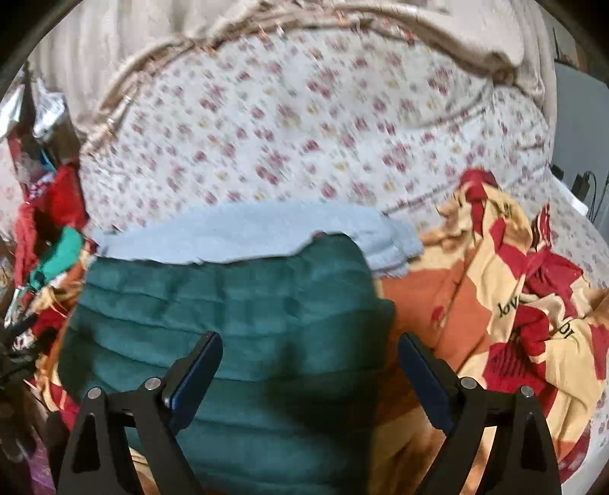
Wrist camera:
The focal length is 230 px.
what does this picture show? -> a gripper's black fingers in front of a dark green quilted item, a light blue cloth and a colorful patterned blanket, all against a floral fabric backdrop.
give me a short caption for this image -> gripper facing green quilted fabric and colorful blanket
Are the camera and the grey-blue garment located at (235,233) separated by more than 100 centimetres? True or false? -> False
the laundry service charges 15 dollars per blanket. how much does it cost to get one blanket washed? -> it costs 15 dollars per blanket.
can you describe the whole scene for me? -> a dark green quilted piece of fabric lies in front of a folded light blue cloth, with a red, orange and yellow patterned blanket bunched up beneath and to the right. behind them is a big white surface covered in a small reddish floral print, with a beige cloth draped over the top. two black gripper fingers reach in from the bottom, and there's a clutter of colorful items on the left.
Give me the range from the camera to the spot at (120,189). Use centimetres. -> 54.1 centimetres, roughly.
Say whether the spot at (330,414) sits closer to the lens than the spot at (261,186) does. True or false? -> True
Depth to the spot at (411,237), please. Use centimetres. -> Estimated at 36.2 centimetres.
